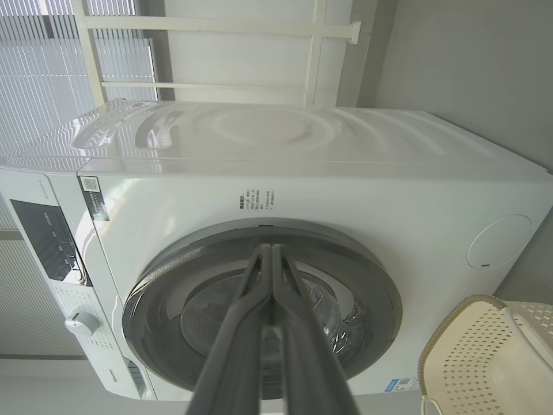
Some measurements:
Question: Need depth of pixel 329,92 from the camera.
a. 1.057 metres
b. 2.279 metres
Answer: a

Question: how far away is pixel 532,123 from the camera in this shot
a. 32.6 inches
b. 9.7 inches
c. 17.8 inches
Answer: c

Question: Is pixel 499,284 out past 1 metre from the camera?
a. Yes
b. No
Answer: b

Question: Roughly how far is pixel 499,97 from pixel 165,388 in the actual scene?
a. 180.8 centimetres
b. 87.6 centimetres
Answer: b

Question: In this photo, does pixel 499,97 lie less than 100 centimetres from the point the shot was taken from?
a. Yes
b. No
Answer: a

